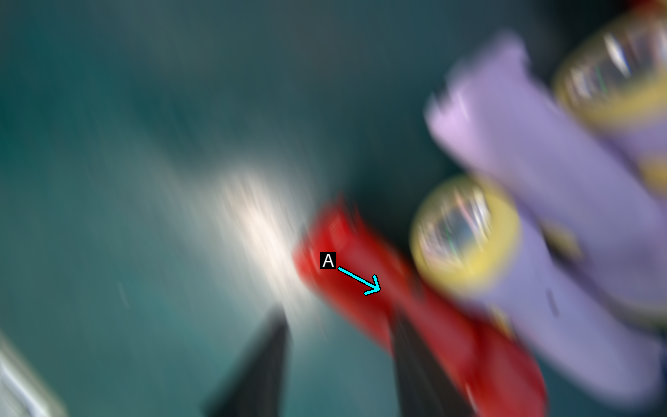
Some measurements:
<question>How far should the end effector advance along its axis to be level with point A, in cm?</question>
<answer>Point A: 0.9 cm.</answer>
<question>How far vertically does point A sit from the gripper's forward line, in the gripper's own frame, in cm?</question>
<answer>1.4 cm up relative to the gripper axis.</answer>
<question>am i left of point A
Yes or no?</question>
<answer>Yes.</answer>
